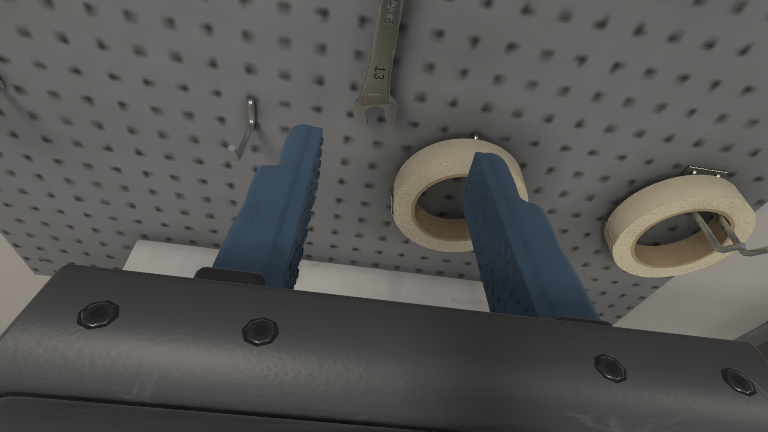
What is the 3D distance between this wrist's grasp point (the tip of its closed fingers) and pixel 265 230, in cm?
6.7

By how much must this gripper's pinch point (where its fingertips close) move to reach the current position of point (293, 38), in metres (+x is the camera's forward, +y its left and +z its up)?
(0.146, 0.065, 0.103)

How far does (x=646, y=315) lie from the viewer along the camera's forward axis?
2.012 ft

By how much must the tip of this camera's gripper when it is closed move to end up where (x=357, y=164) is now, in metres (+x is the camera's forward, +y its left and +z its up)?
(0.233, 0.027, 0.027)

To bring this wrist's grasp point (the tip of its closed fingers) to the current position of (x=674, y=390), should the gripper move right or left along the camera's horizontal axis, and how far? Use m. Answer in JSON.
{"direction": "right", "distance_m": 0.038}

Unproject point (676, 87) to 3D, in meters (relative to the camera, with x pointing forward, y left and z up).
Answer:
(0.316, -0.211, 0.092)

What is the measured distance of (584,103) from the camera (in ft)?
1.078

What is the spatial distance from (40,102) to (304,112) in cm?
20.9

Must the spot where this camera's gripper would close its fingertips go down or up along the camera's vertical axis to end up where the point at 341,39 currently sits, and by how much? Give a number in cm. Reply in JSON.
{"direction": "up", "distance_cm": 10.2}

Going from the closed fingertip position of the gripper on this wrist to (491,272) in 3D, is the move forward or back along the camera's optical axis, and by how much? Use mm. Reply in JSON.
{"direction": "back", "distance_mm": 35}

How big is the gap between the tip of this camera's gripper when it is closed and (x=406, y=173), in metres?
0.204

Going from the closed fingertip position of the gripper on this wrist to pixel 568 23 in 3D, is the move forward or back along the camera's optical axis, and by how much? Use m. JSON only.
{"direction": "forward", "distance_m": 0.132}

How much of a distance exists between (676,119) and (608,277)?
225 millimetres

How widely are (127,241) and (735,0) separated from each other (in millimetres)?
567

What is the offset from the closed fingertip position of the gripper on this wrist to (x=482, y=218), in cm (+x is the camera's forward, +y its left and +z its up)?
(-2.0, -2.6, -1.8)

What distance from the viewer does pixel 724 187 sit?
35.8 cm

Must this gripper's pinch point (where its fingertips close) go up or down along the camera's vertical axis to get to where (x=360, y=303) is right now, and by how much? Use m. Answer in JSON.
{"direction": "down", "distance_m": 0.031}

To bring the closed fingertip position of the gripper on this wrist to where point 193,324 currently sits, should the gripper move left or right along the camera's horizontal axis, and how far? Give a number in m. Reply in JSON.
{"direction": "left", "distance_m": 0.029}

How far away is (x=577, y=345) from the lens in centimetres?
6.7

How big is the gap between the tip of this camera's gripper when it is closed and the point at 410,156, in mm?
227
